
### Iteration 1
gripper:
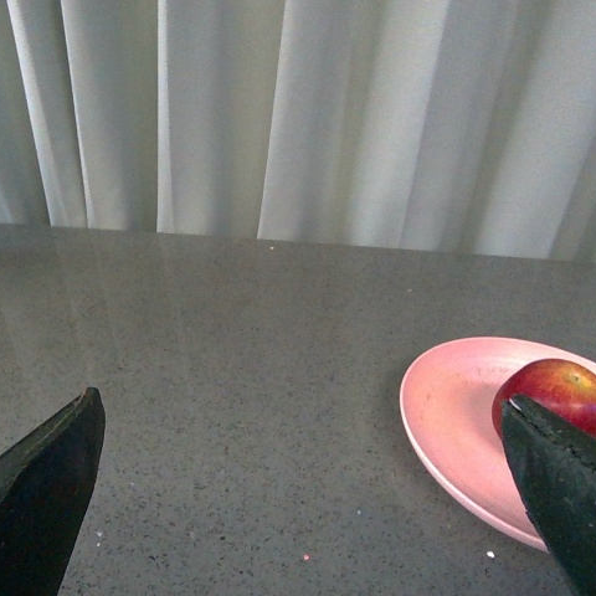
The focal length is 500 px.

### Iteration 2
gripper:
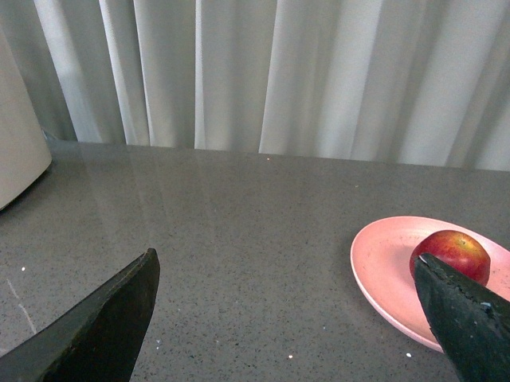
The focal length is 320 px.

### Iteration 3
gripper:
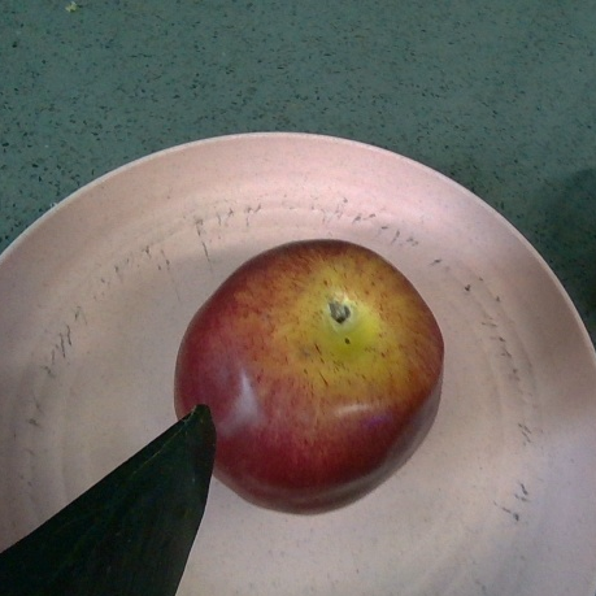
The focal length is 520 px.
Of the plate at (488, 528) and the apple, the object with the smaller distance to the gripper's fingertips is the apple.
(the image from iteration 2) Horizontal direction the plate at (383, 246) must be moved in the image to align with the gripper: left.
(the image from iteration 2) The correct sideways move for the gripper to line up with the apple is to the right.
